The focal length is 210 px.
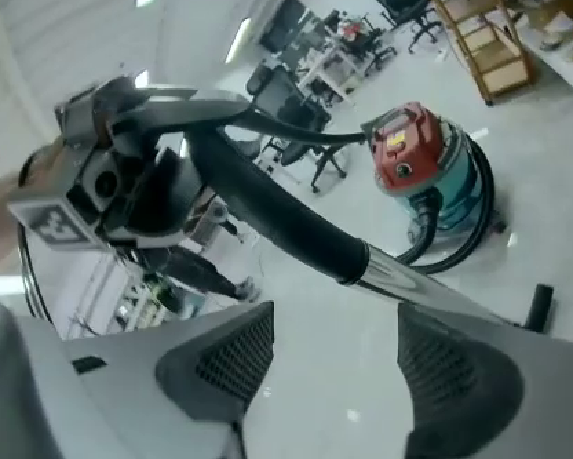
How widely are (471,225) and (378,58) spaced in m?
3.452

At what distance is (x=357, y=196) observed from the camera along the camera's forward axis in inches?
51.98

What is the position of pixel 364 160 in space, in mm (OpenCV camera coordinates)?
(595, -537, 1483)

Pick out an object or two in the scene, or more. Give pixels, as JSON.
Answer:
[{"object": "metal wand", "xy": [441, 290]}]

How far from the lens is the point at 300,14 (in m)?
3.824

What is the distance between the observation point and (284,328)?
1.293m

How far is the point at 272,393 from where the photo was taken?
41.36 inches

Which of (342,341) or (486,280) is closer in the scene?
(486,280)

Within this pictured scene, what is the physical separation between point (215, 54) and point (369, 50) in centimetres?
378.9

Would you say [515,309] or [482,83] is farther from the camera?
[482,83]

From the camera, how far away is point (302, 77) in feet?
8.437

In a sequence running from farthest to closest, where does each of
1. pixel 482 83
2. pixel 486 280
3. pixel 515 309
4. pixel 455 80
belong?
1. pixel 455 80
2. pixel 482 83
3. pixel 486 280
4. pixel 515 309

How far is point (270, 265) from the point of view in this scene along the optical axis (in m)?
2.014

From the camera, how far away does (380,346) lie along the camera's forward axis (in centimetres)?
68.3

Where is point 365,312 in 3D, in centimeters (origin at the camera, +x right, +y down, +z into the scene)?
(32.4, 36.2, 82.7)

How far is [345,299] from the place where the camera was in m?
0.974

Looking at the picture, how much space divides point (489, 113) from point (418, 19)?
2.073 m

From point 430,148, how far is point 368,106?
2.044m
